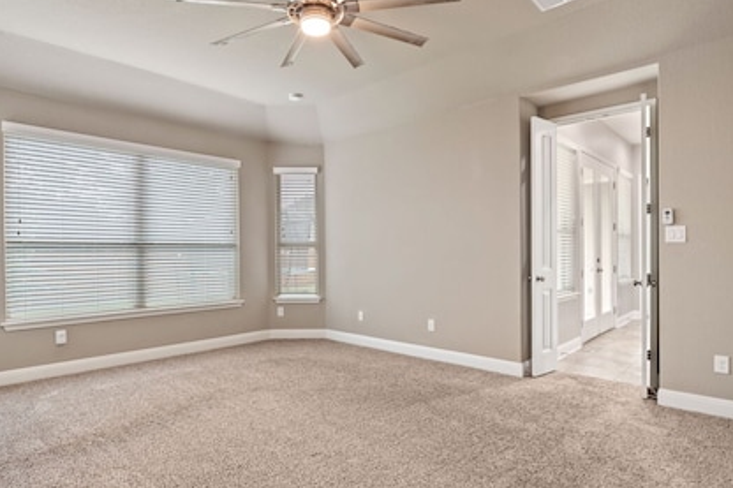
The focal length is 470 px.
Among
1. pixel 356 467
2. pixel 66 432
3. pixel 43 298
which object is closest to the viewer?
pixel 356 467

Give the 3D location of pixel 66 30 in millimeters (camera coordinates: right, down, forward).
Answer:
(-2307, -1633, 3562)

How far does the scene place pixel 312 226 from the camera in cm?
642

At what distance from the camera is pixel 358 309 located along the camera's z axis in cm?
592

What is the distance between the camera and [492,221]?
462cm

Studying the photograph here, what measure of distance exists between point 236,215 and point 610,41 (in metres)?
4.50

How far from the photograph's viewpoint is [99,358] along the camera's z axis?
15.6 ft

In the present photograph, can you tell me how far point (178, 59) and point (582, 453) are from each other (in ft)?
14.2

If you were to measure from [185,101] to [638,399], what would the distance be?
16.9ft

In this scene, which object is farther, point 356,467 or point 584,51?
point 584,51

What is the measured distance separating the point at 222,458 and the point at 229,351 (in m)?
3.04

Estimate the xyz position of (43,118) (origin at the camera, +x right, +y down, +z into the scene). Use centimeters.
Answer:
(-311, -120, 444)

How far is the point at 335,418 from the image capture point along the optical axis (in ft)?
10.8

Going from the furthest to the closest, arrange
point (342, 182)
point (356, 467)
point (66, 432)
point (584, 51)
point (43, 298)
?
point (342, 182) > point (43, 298) > point (584, 51) > point (66, 432) > point (356, 467)

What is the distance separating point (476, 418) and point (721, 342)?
1.81 meters

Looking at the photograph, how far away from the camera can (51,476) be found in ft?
8.02

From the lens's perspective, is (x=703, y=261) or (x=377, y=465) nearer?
(x=377, y=465)

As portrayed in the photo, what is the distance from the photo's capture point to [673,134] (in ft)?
11.5

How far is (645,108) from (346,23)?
257 centimetres

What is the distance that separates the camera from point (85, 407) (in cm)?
356

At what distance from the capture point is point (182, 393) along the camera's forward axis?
3.92 meters

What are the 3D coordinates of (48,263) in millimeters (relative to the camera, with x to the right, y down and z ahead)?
(-3101, 192, 4492)

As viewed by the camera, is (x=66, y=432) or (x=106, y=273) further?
(x=106, y=273)
